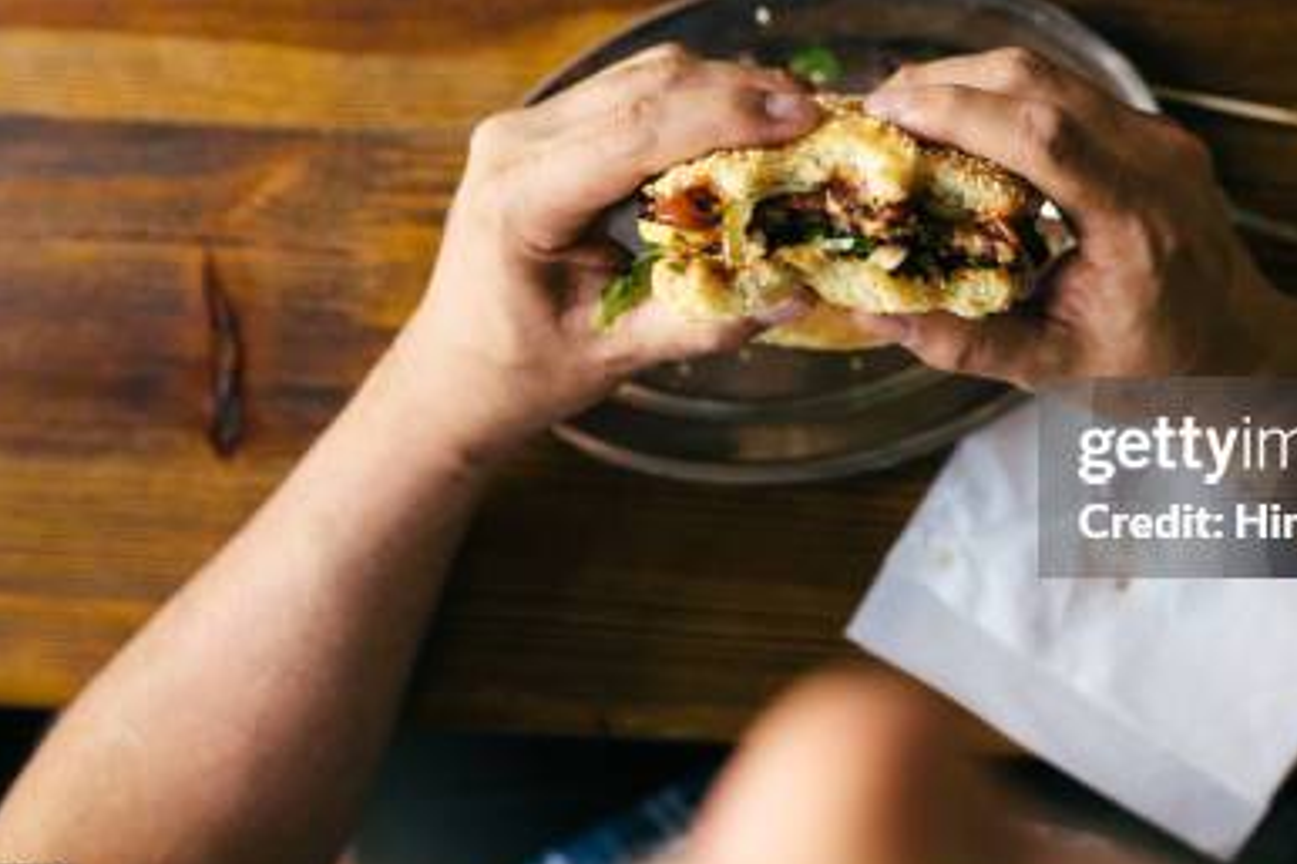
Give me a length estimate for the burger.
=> Roughly 4.2 inches
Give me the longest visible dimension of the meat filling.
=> Roughly 4.2 inches
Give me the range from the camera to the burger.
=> Roughly 20.6 inches
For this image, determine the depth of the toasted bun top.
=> Roughly 20.3 inches
